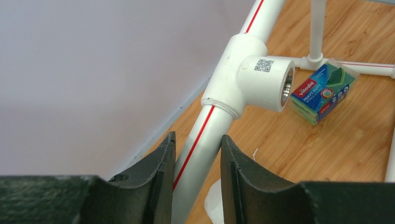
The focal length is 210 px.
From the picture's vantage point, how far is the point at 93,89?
1.616 ft

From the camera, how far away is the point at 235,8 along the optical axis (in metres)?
0.63

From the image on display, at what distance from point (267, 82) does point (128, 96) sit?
483 millimetres

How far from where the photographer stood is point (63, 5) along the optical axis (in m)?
0.38

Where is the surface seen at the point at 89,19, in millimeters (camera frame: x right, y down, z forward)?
(-216, -186, 418)

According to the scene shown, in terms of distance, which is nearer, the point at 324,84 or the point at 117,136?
the point at 324,84

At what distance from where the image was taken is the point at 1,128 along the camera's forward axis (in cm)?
42.0

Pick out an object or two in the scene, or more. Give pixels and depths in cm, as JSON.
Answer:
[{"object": "tee outlet", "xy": [274, 83], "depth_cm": 13.7}]

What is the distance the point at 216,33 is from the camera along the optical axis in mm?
633

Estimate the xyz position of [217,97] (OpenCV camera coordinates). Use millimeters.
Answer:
(14, -10, 145)

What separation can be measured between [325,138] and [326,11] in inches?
15.93

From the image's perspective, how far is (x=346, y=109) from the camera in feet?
1.53

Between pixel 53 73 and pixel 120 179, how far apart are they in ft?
1.50

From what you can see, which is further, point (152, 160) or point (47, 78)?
point (47, 78)

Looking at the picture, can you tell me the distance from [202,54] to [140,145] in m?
0.35

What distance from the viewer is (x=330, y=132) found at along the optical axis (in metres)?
0.46

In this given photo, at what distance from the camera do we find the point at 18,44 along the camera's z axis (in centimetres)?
37.2

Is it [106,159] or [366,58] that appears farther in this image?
[106,159]
